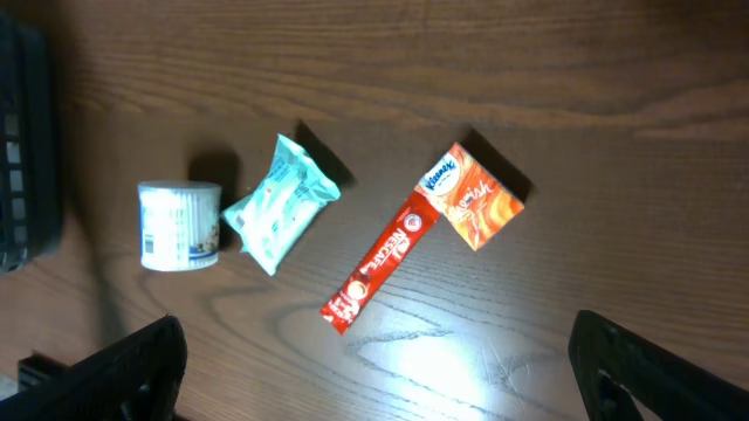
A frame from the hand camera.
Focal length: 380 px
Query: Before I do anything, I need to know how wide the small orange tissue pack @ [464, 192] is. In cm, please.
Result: 4.7
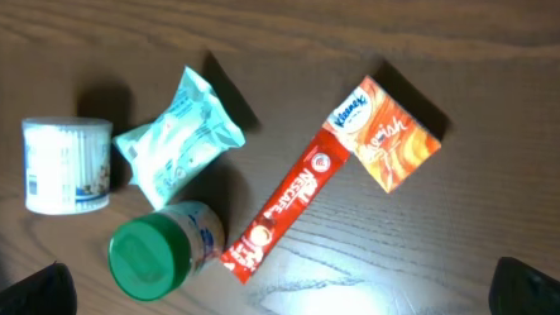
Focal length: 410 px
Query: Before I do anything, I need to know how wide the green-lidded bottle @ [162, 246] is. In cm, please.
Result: 5.9
